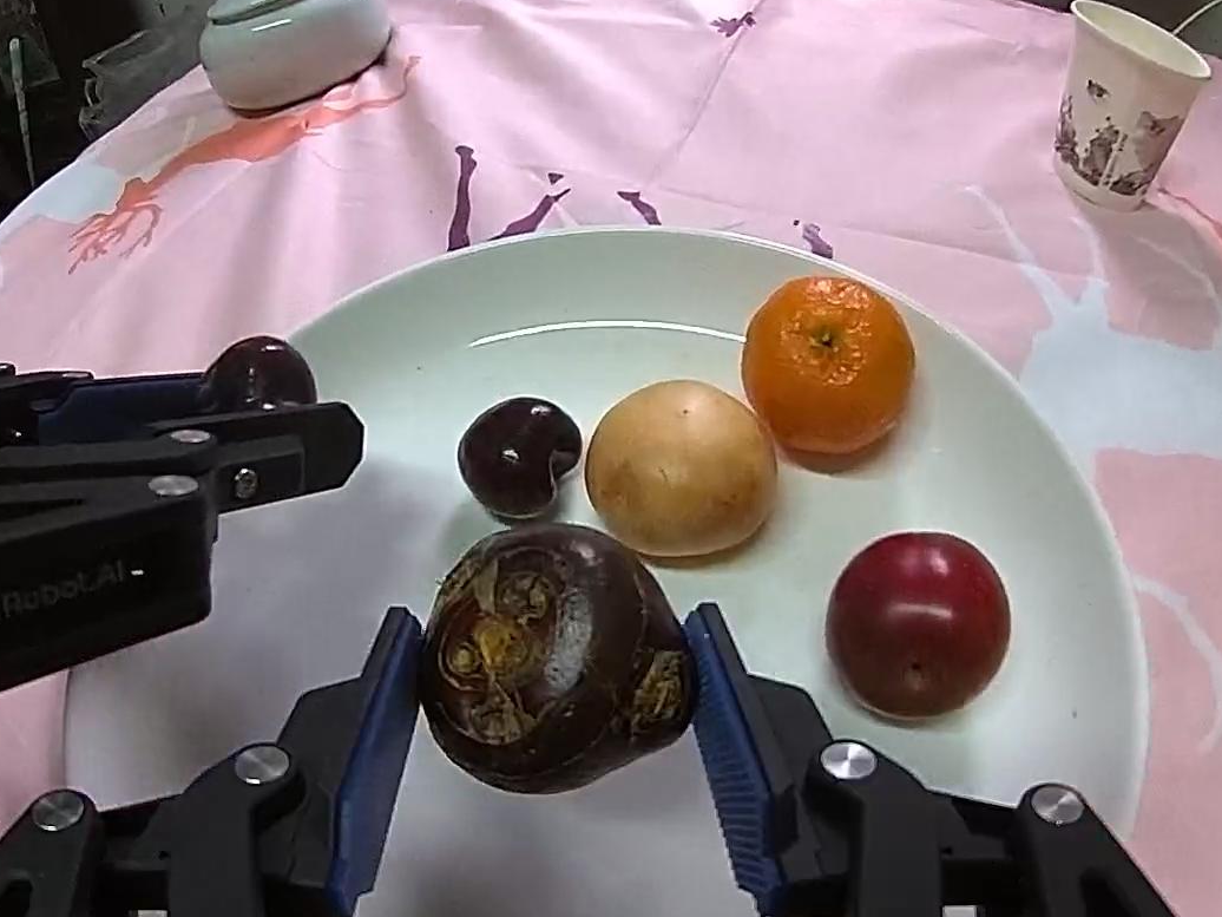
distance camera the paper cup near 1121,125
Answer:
about 220 millimetres
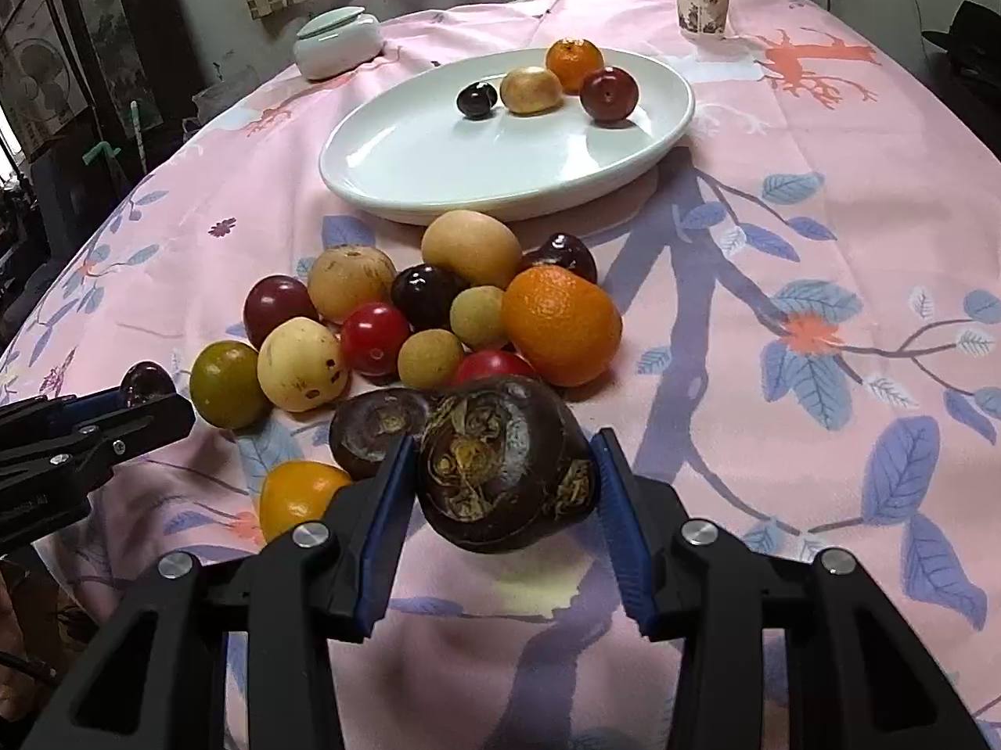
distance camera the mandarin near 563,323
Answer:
about 157 millimetres
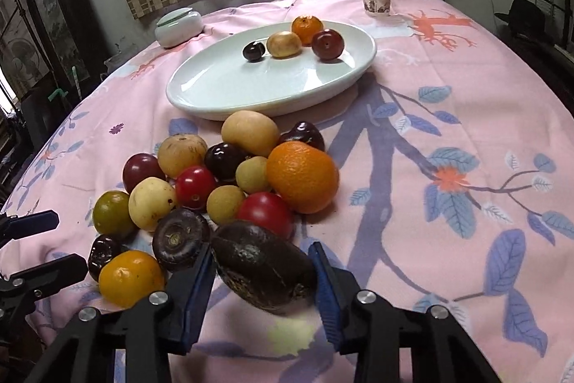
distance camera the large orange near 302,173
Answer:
about 134 millimetres
